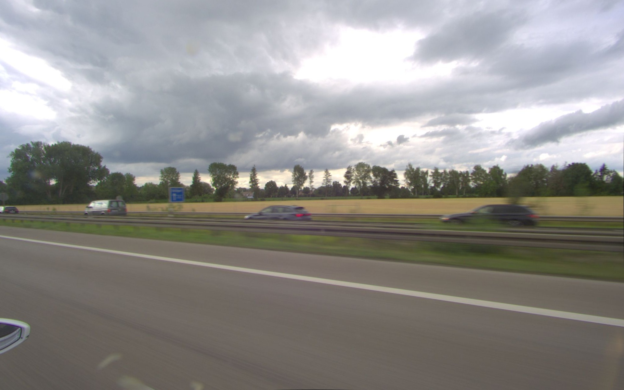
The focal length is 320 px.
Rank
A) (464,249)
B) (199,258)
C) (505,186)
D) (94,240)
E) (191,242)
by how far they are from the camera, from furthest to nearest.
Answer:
(505,186)
(94,240)
(191,242)
(464,249)
(199,258)

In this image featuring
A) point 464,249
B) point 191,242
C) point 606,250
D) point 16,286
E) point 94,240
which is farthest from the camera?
point 94,240

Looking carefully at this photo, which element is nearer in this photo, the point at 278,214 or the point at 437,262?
the point at 437,262

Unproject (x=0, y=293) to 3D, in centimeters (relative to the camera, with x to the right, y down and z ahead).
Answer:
(-531, 152, 543)

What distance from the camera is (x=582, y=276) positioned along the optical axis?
6.50 meters

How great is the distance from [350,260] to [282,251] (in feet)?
8.91

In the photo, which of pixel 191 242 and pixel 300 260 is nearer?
pixel 300 260

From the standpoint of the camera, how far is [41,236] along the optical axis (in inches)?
615

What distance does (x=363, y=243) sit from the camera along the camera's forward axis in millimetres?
13427

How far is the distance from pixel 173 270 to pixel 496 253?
32.7 ft

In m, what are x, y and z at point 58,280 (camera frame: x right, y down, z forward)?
(-5.11, 1.53, 6.42)

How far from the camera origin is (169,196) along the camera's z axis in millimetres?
38907

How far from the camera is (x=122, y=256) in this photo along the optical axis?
938 centimetres

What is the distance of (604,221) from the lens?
58.6ft

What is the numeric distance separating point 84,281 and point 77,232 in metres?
14.1

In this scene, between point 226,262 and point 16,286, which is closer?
point 16,286

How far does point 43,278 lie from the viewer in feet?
21.7

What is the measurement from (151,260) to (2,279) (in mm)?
2895

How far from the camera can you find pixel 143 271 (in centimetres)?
733

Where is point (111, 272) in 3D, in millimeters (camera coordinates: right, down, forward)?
(-4463, 1529, 7090)

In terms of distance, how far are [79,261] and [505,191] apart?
2554 centimetres

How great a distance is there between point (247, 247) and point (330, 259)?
372 centimetres

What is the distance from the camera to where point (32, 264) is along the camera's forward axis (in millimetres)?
8026
